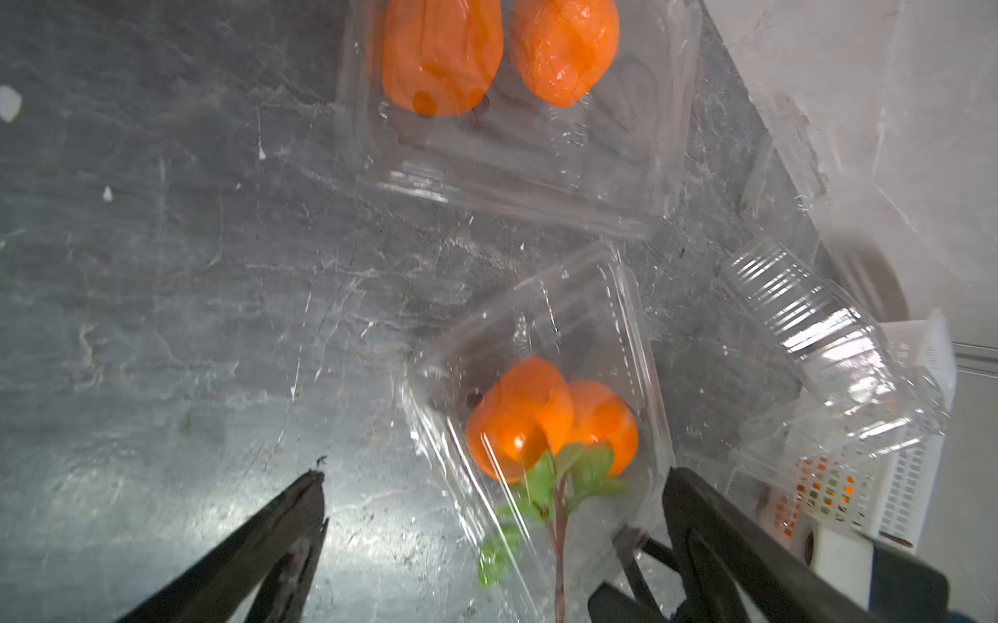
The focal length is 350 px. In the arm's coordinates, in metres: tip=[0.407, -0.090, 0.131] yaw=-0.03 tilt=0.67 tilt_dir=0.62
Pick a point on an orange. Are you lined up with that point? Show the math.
Orange: at (442, 48)
Where the gripper would land, going straight down: (388, 381)
Error right in the image ≈ 0.011 m
Error up in the image ≈ 0.140 m
Image right, in the arm's axes = (cos(yaw), sin(yaw)) = (cos(-0.03), sin(-0.03)) = (1.000, -0.030)
Image up, in the arm's axes = (-sin(yaw), cos(yaw)) = (0.030, 1.000)
Move = error right · image right + error up · image up = 0.011 · (1.000, -0.030) + 0.140 · (0.030, 1.000) = (0.015, 0.140) m
Target = tip + move = (0.407, -0.090) + (0.015, 0.140) = (0.422, 0.050) m
Distance to move = √(0.015² + 0.140²) = 0.141 m
Lined up (within 0.02 m)? 0.141 ≥ 0.02, so no
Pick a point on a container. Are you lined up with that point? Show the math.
Container: at (583, 165)
Where the gripper would land, going straight down: (388, 381)
Error right in the image ≈ 0.136 m
Error up in the image ≈ 0.125 m
Image right, in the arm's axes = (cos(yaw), sin(yaw)) = (cos(-0.03), sin(-0.03)) = (1.000, -0.030)
Image up, in the arm's axes = (-sin(yaw), cos(yaw)) = (0.030, 1.000)
Move = error right · image right + error up · image up = 0.136 · (1.000, -0.030) + 0.125 · (0.030, 1.000) = (0.140, 0.121) m
Target = tip + move = (0.407, -0.090) + (0.140, 0.121) = (0.547, 0.031) m
Distance to move = √(0.140² + 0.121²) = 0.185 m
Lined up (within 0.02 m)? 0.185 ≥ 0.02, so no
